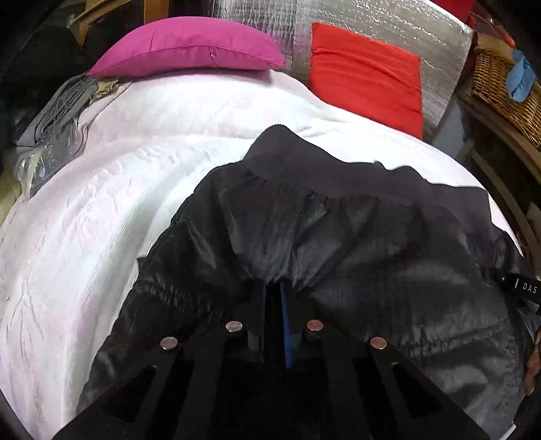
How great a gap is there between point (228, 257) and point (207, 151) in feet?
0.673

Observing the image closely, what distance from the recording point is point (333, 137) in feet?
1.040

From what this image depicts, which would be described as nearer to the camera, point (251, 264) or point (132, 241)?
point (251, 264)

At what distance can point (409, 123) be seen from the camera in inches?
18.26

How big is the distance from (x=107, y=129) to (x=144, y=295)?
0.420m

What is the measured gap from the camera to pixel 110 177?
207mm

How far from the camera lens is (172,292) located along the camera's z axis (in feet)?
0.316

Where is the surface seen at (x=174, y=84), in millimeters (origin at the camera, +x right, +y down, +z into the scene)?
(-177, -277, 285)

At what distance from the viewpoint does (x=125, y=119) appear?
293mm

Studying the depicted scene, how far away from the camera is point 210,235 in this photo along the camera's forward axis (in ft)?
0.375

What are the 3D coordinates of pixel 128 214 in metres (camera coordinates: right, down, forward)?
(-0.139, -0.018, 0.171)

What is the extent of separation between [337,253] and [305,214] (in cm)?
3.2

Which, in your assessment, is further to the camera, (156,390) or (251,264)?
(251,264)

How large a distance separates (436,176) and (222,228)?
1.323ft

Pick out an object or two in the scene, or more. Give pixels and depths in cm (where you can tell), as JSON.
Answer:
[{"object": "white quilt", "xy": [135, 162], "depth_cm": 22.9}, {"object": "silver foil mat", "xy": [423, 34]}, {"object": "magenta pillow", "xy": [189, 47]}, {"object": "shiny black jacket", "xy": [338, 230], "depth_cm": 11.8}, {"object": "wicker basket", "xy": [500, 87]}, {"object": "red cushion", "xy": [365, 71], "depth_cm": 43.6}]

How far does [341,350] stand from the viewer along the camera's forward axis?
0.059m

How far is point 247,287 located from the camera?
10.2 cm

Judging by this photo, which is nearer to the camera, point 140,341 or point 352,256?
point 140,341
